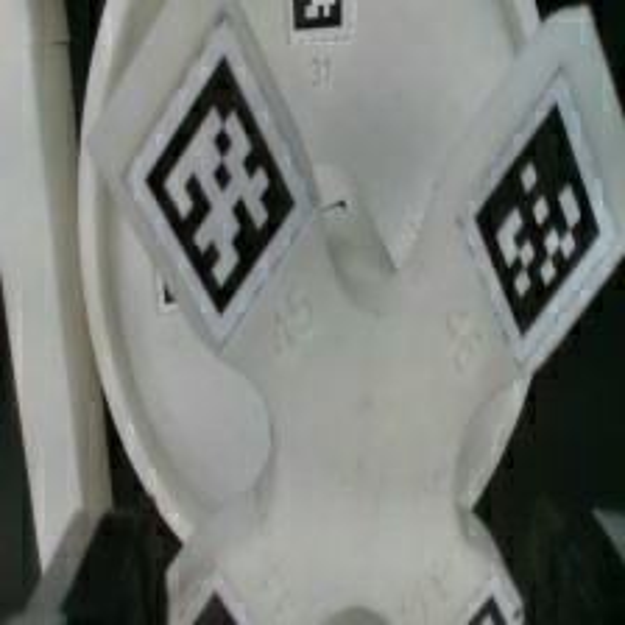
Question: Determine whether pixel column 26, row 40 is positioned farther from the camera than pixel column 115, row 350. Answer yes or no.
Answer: no

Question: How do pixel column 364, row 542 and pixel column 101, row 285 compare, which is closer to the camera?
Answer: pixel column 364, row 542

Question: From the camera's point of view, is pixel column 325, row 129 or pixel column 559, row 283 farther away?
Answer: pixel column 325, row 129

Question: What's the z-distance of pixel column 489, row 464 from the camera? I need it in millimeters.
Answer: approximately 217mm

